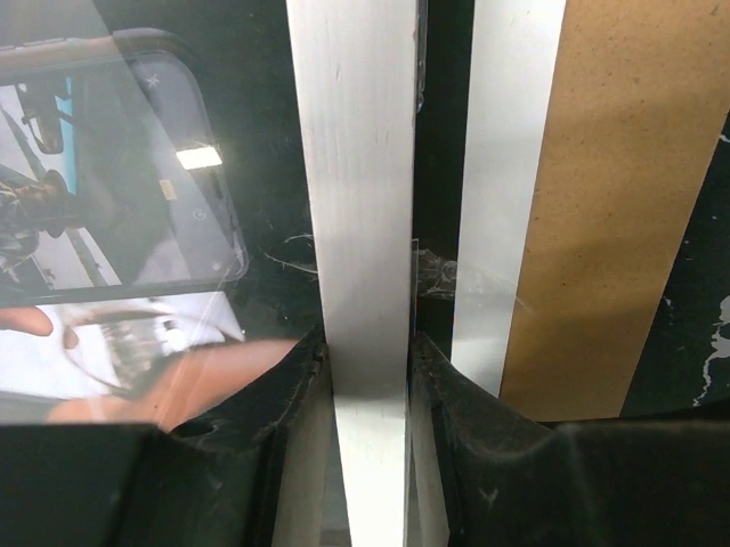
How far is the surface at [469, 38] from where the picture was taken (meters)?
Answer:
Maybe 0.097 meters.
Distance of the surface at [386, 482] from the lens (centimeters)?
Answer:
The depth is 16.6 centimeters.
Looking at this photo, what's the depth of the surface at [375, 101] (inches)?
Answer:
Depth: 3.7 inches.
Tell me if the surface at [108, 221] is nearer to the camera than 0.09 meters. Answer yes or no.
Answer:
no
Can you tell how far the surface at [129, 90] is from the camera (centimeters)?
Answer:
11.0 centimeters, roughly.
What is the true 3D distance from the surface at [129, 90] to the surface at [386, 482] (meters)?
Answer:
About 0.138 meters, straight-line.
